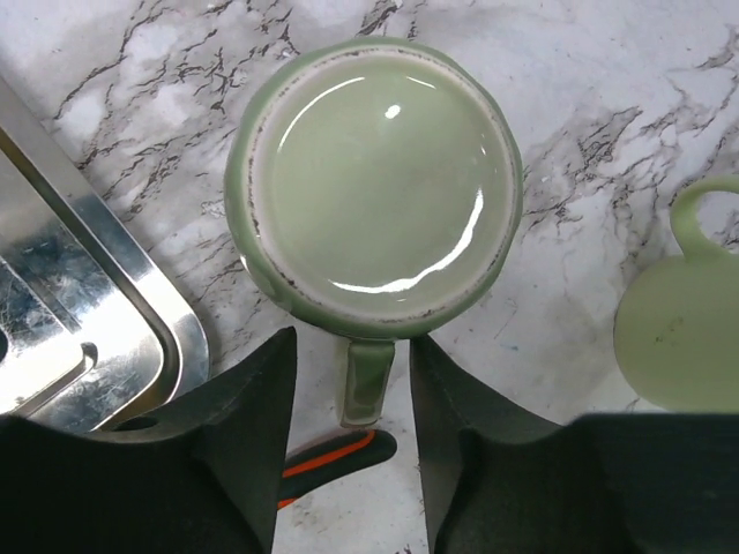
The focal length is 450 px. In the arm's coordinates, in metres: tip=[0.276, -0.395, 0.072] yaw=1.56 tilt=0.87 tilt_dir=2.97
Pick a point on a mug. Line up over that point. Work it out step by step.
Mug: pixel (373, 172)
Spot straight below the gripper: (352, 339)
Gap right in the picture ≈ 0.000 m
Gap up in the picture ≈ 0.047 m
Picture right, in the arm's axes = (cos(yaw), sin(yaw)) = (cos(1.56), sin(1.56)) = (0.011, 1.000)
Picture up, in the arm's axes = (-sin(yaw), cos(yaw)) = (-1.000, 0.011)
Move = gap right × picture right + gap up × picture up = 0.000 × (0.011, 1.000) + 0.047 × (-1.000, 0.011) = (-0.047, 0.001) m
Target = tip + move = (0.276, -0.395) + (-0.047, 0.001) = (0.229, -0.394) m
Distance to move = √((-0.047)² + 0.001²) = 0.047 m
Lined up before moving (within 0.02 m)? 0.047 ≥ 0.02, so no
